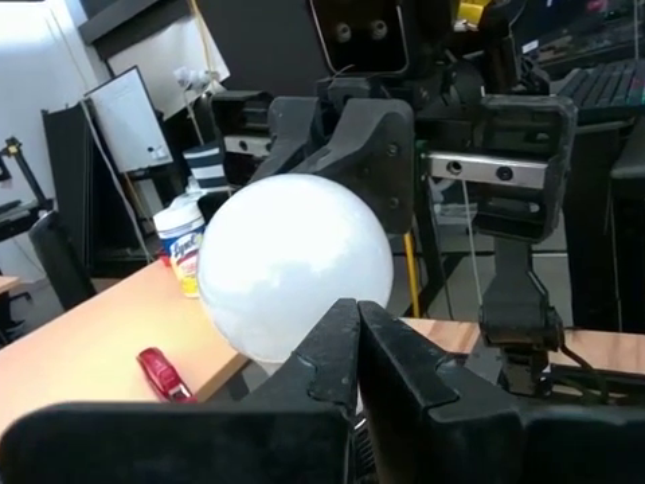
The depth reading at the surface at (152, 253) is 3.282 m.
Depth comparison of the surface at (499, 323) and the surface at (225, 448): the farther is the surface at (499, 323).
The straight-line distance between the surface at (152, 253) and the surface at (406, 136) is 3.383 m.
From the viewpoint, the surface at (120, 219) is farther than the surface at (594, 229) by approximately 2.519 m.
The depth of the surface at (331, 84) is 0.203 m.
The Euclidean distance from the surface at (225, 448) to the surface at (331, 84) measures 0.192 m.
